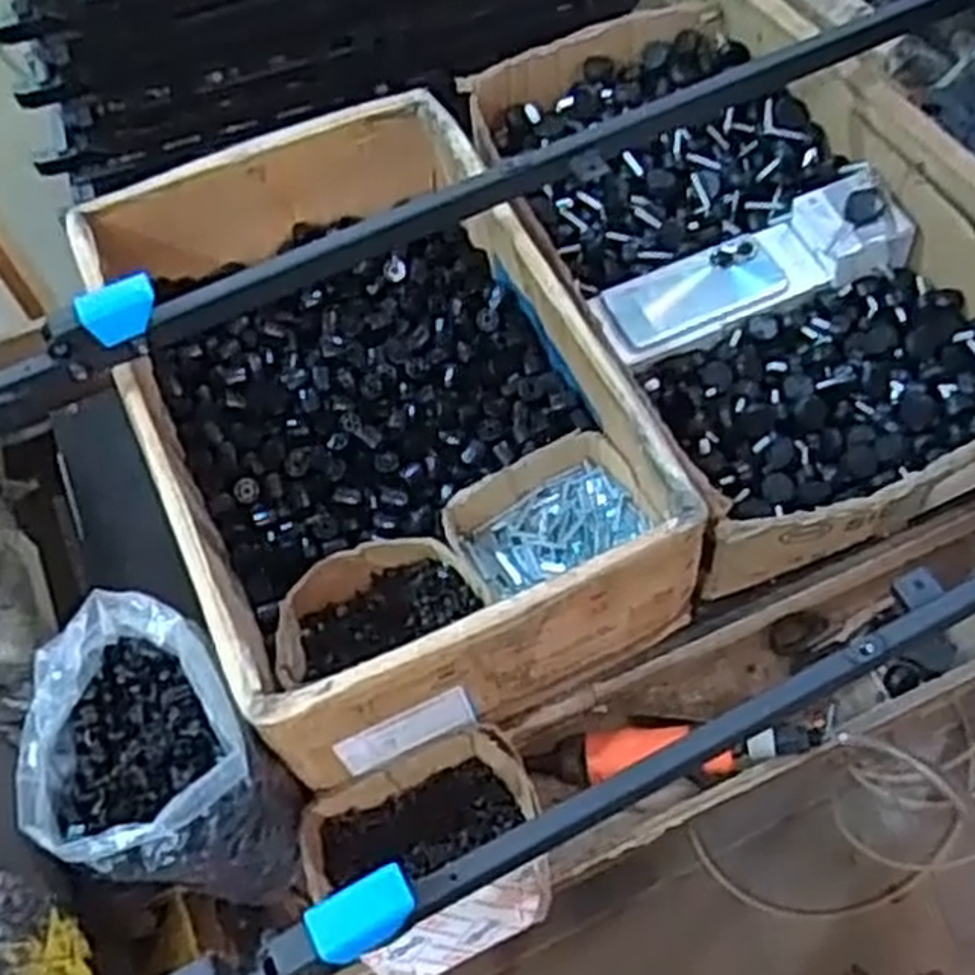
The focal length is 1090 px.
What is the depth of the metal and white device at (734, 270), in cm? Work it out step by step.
Opposite edges: (614, 347), (899, 206)
Real span ≈ 29.2 cm
Apparent span = √((899 - 614)² + (347 - 206)²) = 318 px
Depth = focal length · real span / apparent span = 1090 · 29.2 / 318 = 100.1 cm
